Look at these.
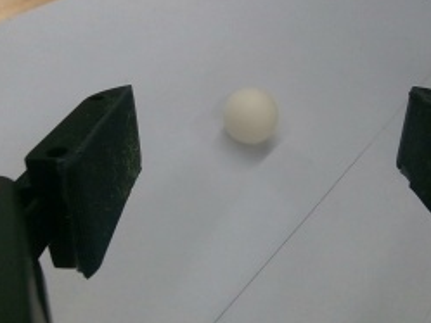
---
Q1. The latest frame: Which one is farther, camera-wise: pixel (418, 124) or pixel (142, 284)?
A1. Pixel (142, 284).

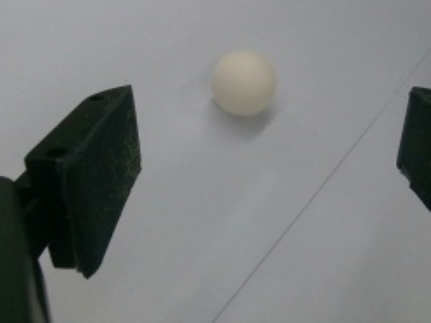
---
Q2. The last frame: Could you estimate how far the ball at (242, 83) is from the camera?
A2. 8.4 inches.

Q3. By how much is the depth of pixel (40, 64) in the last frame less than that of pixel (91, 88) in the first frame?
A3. 1.9 inches.

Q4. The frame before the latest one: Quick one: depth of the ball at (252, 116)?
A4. 10.0 inches.

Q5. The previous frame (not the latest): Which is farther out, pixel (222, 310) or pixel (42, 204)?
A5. Pixel (222, 310).

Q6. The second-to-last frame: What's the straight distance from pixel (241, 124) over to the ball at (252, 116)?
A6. 0.4 inches.

